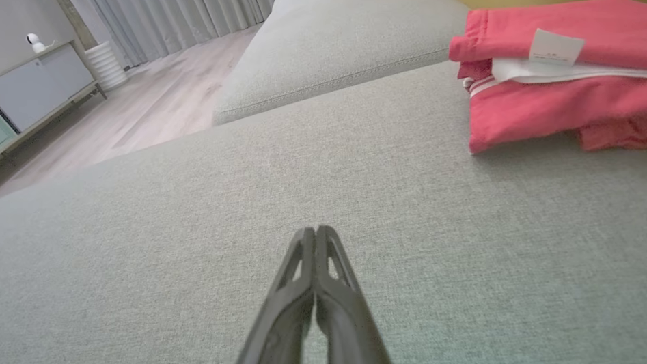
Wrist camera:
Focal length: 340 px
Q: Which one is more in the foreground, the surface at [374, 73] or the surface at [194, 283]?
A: the surface at [194, 283]
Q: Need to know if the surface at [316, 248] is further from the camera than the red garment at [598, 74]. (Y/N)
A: N
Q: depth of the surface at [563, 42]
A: 18.7 centimeters
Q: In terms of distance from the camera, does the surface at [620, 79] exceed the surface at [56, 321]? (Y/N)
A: N
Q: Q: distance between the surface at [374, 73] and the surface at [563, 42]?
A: 41.0 centimeters
